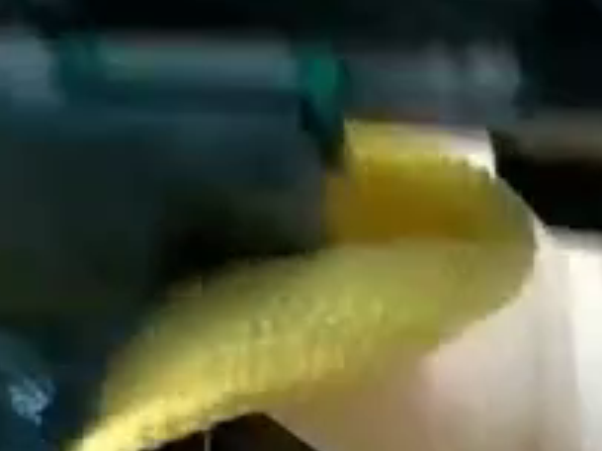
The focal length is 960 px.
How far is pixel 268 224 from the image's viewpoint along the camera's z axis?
11.4 centimetres

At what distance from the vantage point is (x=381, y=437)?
0.529ft

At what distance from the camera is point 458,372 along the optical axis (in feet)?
0.562

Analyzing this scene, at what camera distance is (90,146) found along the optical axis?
0.337ft

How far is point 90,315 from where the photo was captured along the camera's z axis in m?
0.114

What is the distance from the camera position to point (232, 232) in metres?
0.114

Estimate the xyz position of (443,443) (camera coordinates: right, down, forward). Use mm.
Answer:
(22, 36, 162)

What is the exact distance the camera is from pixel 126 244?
0.110 m

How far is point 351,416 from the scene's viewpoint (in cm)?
16.3

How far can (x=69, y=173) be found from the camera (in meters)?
0.104
